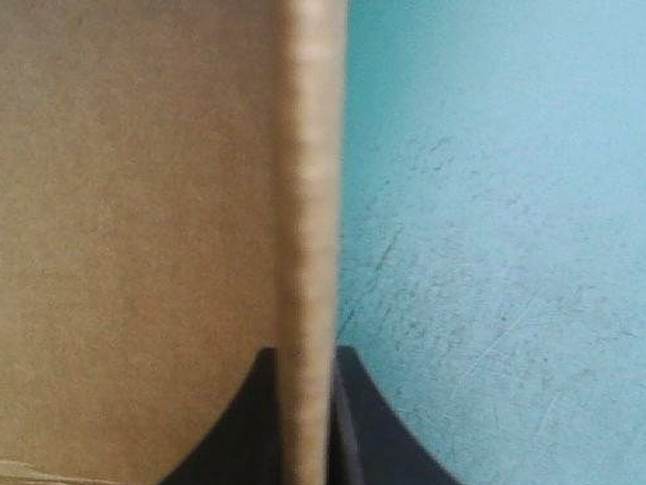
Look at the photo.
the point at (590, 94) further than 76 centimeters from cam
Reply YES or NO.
NO
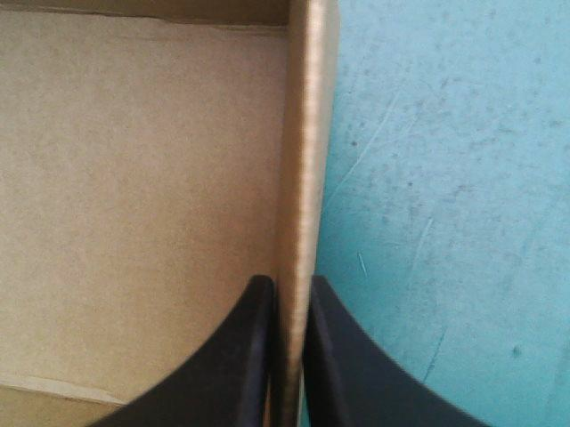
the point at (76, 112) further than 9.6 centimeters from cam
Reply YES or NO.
YES
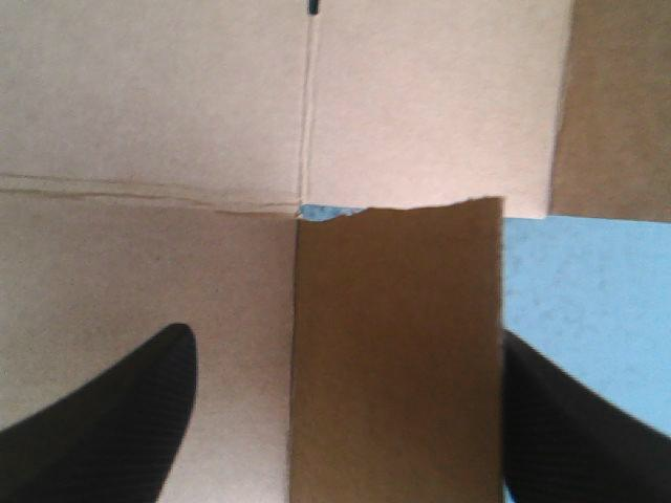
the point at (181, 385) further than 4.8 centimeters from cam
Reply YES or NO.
YES
